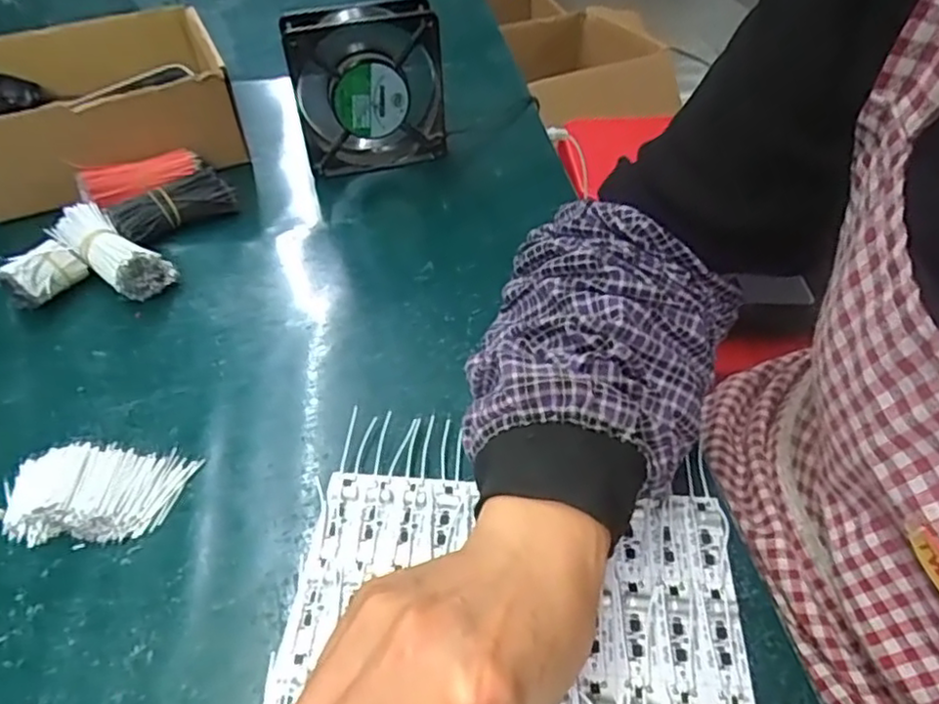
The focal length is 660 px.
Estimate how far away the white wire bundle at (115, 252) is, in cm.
47.9
